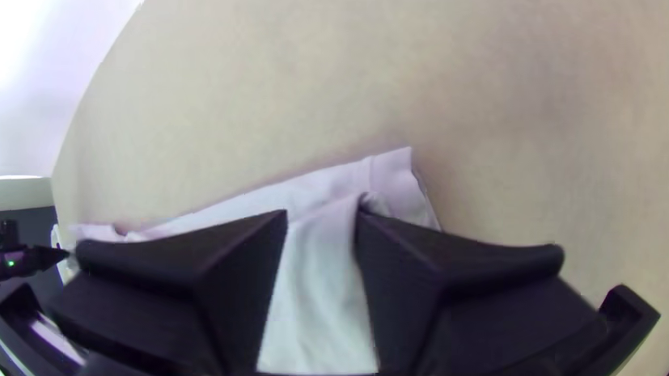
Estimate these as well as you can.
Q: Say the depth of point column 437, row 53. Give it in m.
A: 0.133 meters.
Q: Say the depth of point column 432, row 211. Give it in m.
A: 0.143 meters.
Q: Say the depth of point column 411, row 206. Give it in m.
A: 0.134 meters.
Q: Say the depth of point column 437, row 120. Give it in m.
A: 0.140 meters.
